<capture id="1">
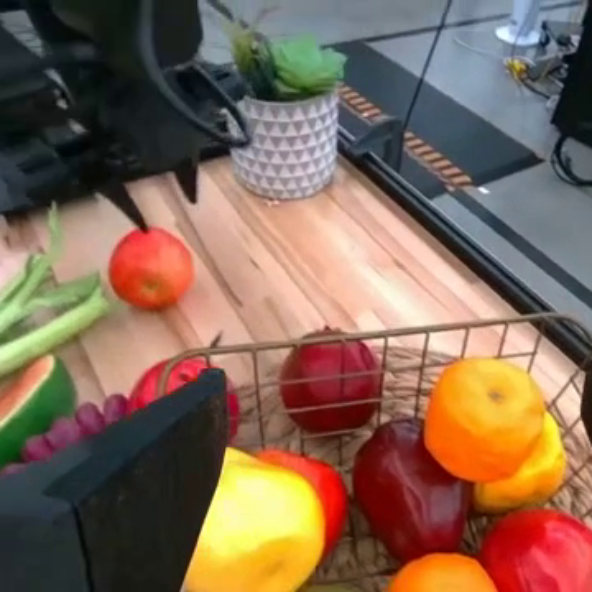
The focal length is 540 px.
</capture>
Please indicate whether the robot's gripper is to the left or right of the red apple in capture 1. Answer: left
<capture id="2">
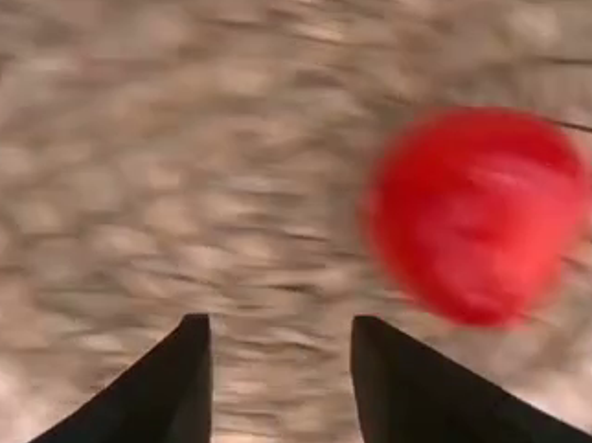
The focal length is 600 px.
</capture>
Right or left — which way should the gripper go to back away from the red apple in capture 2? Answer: left
